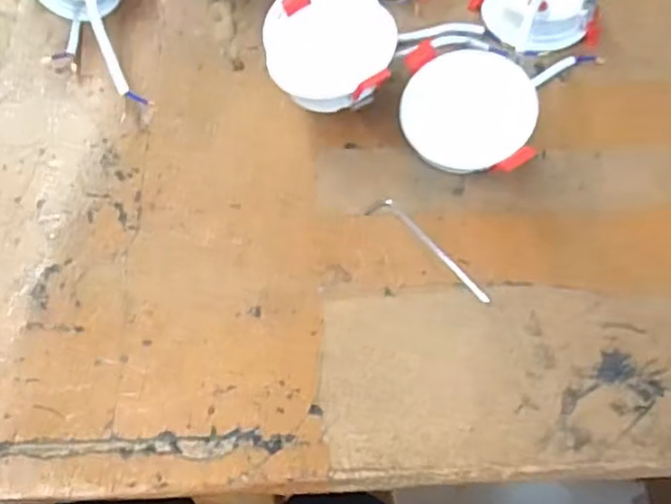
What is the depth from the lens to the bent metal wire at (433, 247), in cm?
35.1
